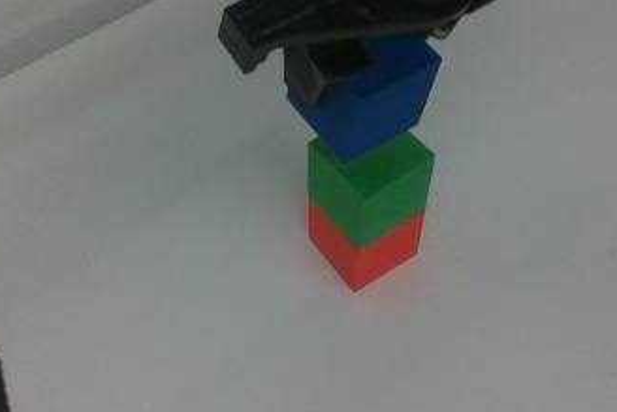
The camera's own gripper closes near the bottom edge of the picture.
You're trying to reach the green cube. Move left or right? right
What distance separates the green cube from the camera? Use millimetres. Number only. 441
